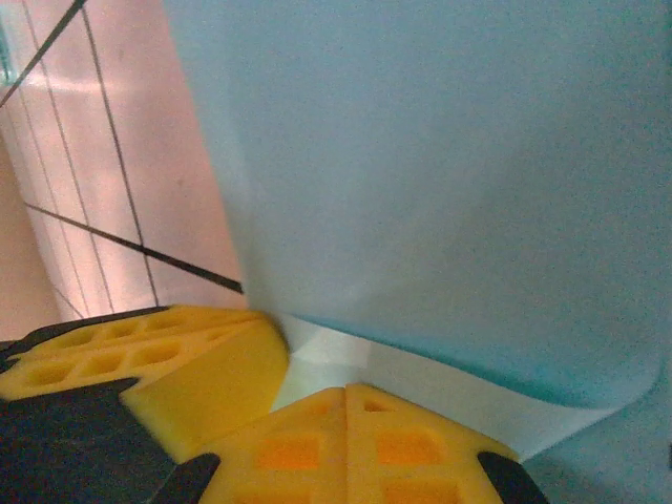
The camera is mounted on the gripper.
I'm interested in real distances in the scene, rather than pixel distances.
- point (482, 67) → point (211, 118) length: 3 inches
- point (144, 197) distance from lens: 7 inches
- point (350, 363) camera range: 4 inches
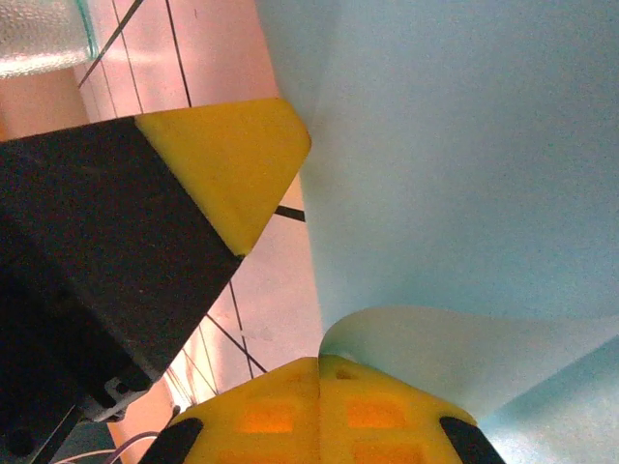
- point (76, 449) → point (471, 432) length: 30 inches
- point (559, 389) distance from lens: 3 inches
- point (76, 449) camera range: 25 inches
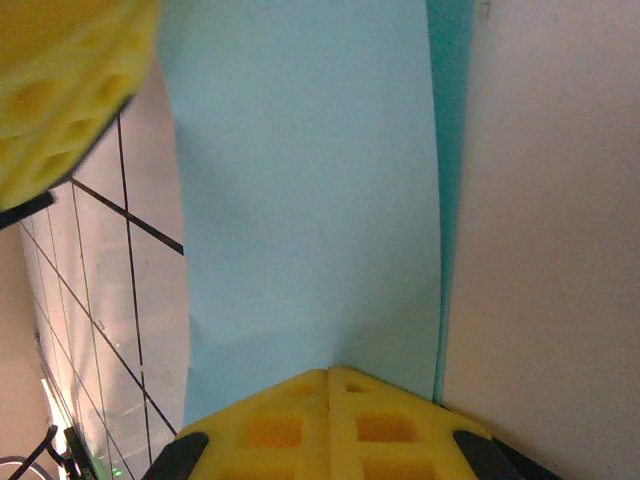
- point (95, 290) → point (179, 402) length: 4 inches
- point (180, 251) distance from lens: 5 inches
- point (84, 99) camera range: 3 inches
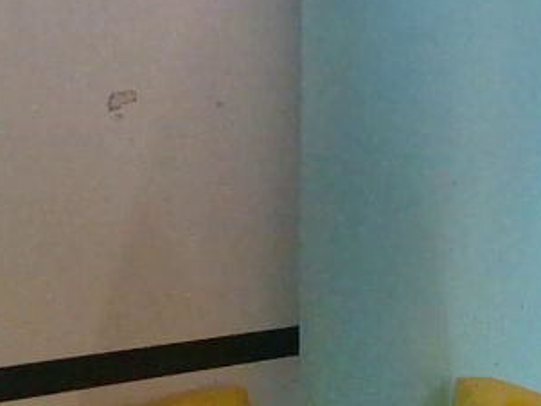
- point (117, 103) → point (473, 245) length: 2 inches
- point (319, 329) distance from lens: 4 inches
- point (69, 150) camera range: 3 inches
